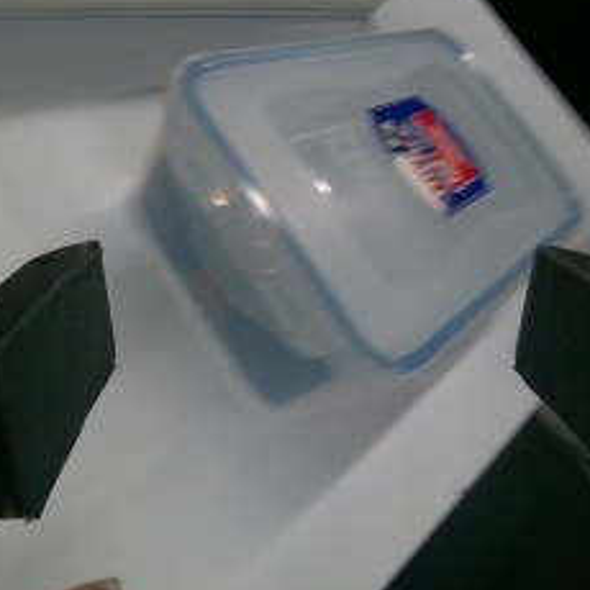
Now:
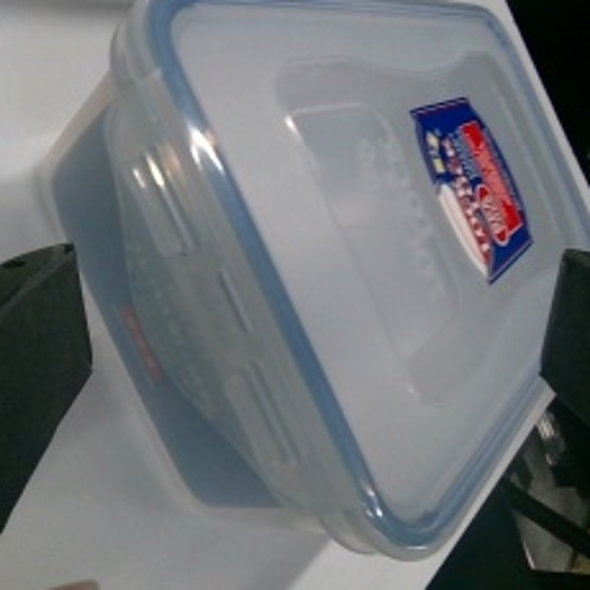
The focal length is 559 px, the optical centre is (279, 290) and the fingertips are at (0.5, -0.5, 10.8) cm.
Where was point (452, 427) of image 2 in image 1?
[426, 306]
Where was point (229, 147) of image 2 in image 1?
[240, 150]
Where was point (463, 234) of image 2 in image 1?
[416, 186]
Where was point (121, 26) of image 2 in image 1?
[167, 95]
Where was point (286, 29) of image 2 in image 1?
[269, 75]
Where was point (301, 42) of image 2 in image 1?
[281, 81]
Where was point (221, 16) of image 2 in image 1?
[225, 75]
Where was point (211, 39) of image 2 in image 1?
[220, 89]
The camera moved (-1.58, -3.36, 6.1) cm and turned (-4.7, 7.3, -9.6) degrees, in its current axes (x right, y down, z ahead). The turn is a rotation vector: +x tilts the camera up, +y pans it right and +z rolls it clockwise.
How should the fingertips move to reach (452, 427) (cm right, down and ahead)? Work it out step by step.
Match in image 1: (426, 306)
Lens distortion: small
With the camera's turn undone = (426, 306) rotated by (4.7, -7.3, 9.6) degrees = (351, 278)
Disparity in y = 278 − 427 = -149 px
Pixels from centre = 278 − 290 = -12 px
Depth = (focal length × move down − pixels from centre × move ahead) / disparity = (559 × (-3.36) − (-12) × 6.1) / (-149) = (-1878.24 − (-73.2)) / (-149) = -1805.04 / (-149) = 12.1 cm
Right of the camera = (x − centre x) × depth / focal length = (452 − 279) × 12.1 / 559 = 3.7 cm
Down from the camera = (y − centre y) × depth / focal length = (427 − 290) × 12.1 / 559 = 3.0 cm
From the fingertips = (right, down, depth) − fingertips = (3.7, 3.0, 12.1) − (0.5, -0.5, 10.8) = (3.2, 3.5, 1.3) cm
Between the fingers? no
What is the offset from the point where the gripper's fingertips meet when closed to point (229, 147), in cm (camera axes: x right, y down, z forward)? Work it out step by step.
Match in image 1: (240, 150)
Lens distortion: small
With the camera's turn undone = (240, 150) rotated by (4.7, -7.3, 9.6) degrees = (195, 87)
Disparity in y = 87 − 147 = -60 px
Pixels from centre = 87 − 290 = -203 px
Depth = (focal length × move down − pixels from centre × move ahead) / disparity = (559 × (-3.36) − (-203) × 6.1) / (-60) = (-1878.24 − (-1238.3)) / (-60) = -639.94 / (-60) = 10.7 cm
Right of the camera = (x − centre x) × depth / focal length = (229 − 279) × 10.7 / 559 = -1.0 cm
Down from the camera = (y − centre y) × depth / focal length = (147 − 290) × 10.7 / 559 = -2.7 cm
From the fingertips = (right, down, depth) − fingertips = (-1.0, -2.7, 10.7) − (0.5, -0.5, 10.8) = (-1.5, -2.2, -0.1) cm
Between the fingers? no
